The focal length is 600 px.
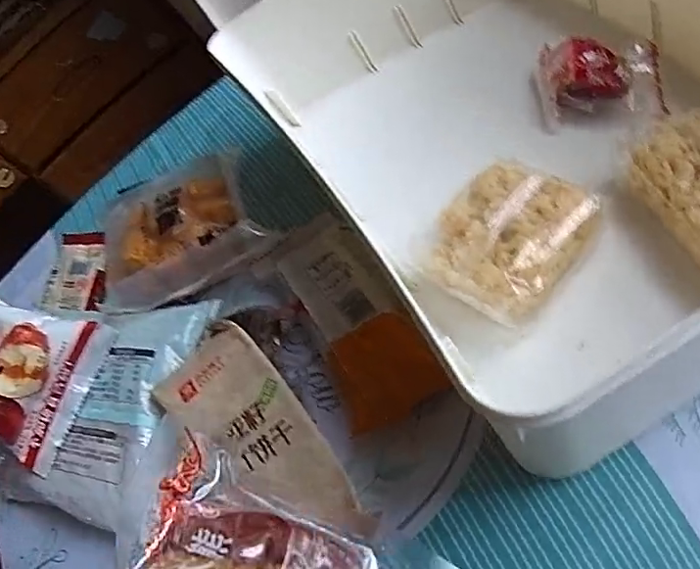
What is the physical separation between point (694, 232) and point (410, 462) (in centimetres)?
16.2

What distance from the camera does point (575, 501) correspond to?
0.212 metres

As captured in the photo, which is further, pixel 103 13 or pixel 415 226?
pixel 103 13

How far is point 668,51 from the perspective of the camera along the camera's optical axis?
1.030 ft

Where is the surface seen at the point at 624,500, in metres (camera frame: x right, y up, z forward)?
(0.109, -0.075, 0.205)

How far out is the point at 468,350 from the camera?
0.864ft

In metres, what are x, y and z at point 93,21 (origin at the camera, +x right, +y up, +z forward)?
(-0.348, 0.419, 0.779)

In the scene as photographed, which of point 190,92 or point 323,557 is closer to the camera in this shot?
point 323,557

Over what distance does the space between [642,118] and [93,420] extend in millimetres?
348

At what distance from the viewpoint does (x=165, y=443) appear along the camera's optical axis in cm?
28.3

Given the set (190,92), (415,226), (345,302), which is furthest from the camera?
(190,92)

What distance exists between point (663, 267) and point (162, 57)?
825 mm

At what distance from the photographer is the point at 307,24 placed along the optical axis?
0.372 meters

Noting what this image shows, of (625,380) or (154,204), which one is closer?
(625,380)

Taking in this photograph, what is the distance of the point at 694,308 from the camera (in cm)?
23.4

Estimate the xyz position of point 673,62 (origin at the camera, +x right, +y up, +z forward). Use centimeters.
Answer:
(19.6, 14.9, 31.1)

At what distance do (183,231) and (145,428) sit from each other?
116mm

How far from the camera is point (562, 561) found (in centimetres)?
20.1

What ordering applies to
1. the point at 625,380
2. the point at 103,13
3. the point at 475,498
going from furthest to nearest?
the point at 103,13 > the point at 475,498 > the point at 625,380

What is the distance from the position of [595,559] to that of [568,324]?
100 millimetres

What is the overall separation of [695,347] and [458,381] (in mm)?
74

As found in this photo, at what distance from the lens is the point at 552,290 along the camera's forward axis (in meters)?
0.254

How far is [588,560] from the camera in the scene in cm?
19.7
